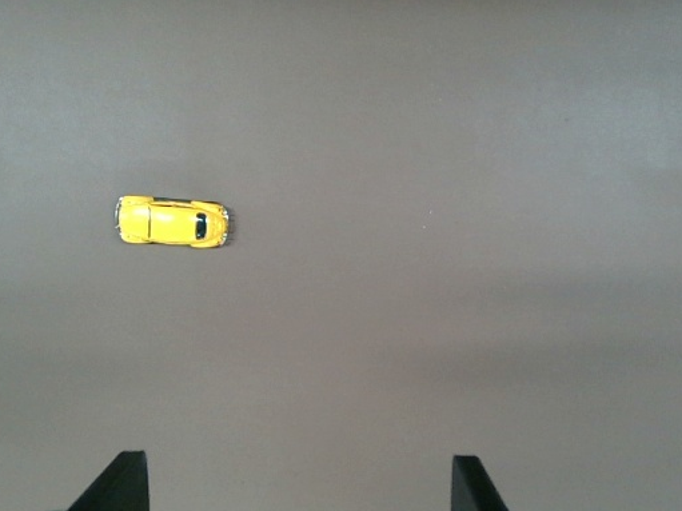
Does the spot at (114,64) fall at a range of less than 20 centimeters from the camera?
No
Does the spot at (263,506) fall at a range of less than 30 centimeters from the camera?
No
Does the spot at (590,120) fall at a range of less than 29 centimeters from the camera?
No
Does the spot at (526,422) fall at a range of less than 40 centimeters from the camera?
No
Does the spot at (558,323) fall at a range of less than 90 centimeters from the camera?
Yes
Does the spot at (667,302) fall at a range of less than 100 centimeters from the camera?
Yes
